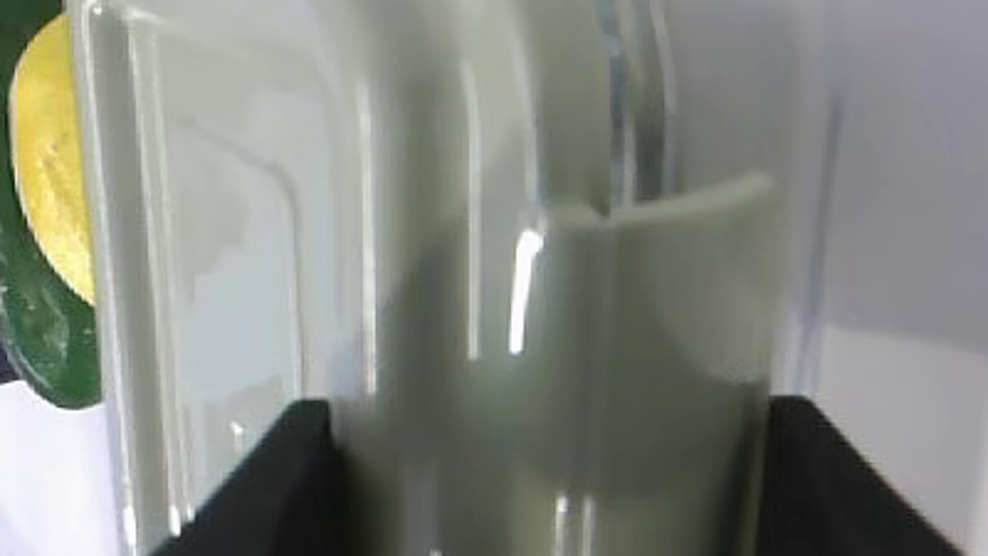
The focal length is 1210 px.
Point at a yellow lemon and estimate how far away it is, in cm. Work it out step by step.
Pixel: (43, 112)
Edges: (34, 38), (58, 271)
Size in pixels = √((58 − 34)² + (271 − 38)²) = 234 px
Real size ≈ 4.7 cm
Depth = focal length × real size / size in pixels = 1210 × 4.7 / 234 = 24.3 cm
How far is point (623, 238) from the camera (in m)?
0.088
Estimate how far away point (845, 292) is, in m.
0.142
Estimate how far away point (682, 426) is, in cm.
9.6
